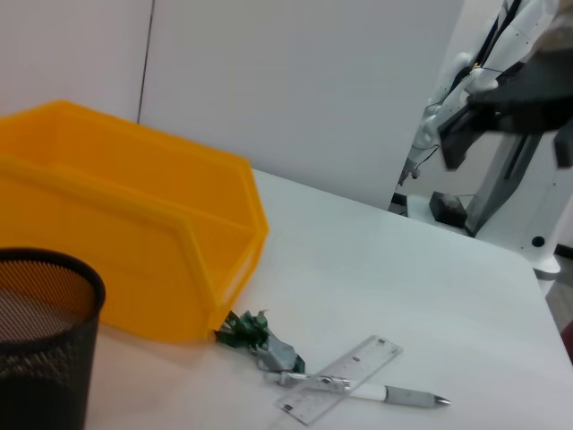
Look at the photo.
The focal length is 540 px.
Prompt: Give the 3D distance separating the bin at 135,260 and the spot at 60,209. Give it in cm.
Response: 6 centimetres

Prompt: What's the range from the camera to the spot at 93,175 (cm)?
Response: 50 centimetres

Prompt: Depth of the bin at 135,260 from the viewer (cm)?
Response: 38 centimetres

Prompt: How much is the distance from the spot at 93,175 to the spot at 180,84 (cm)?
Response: 34 centimetres

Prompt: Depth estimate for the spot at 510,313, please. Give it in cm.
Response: 60 centimetres

